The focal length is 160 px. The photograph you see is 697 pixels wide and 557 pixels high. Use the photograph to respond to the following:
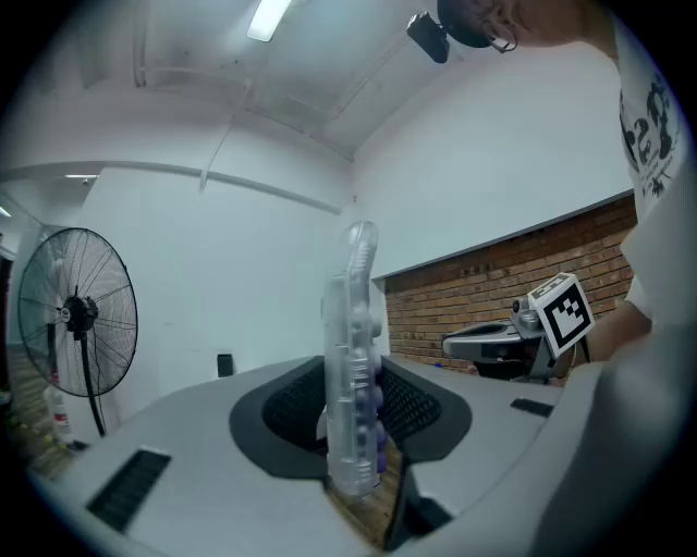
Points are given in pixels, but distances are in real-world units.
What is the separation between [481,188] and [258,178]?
5.766 ft

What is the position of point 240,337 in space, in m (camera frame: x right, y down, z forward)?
(-0.755, 0.422, 0.981)

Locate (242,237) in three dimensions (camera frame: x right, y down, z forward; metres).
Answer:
(-0.829, -0.307, 1.128)

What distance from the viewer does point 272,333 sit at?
1121 mm

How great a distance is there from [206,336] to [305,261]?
0.96 metres

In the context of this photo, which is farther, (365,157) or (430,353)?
(365,157)

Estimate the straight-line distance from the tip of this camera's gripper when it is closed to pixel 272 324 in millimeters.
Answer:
1215

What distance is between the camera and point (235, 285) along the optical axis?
3.407 feet

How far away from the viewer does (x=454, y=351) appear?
0.20 metres

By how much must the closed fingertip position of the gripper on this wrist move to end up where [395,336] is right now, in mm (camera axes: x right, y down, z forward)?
(432, 511, 1360)

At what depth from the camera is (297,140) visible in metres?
1.57

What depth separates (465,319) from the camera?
1.01m

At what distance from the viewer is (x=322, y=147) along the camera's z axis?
1.78 m

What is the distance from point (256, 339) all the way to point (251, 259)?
0.60 metres

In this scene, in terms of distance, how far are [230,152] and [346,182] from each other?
1.33 meters

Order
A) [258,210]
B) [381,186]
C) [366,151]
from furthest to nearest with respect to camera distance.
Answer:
[366,151], [381,186], [258,210]

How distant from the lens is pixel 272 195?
134.9 cm

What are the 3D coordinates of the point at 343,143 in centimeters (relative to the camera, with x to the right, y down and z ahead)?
(-7.7, -186.4, 190.8)

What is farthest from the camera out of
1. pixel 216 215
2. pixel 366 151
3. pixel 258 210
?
pixel 366 151

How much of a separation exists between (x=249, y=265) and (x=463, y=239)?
1523 millimetres

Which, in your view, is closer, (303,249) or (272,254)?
(272,254)

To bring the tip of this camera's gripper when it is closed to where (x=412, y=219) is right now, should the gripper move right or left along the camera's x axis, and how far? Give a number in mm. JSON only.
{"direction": "right", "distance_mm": 513}

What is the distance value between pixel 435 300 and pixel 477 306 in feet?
1.07

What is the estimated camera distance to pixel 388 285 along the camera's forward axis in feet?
5.29

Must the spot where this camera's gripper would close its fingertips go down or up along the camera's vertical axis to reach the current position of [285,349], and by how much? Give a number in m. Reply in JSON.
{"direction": "down", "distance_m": 0.500}

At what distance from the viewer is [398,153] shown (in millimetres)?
1429

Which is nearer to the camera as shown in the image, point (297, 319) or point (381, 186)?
point (297, 319)
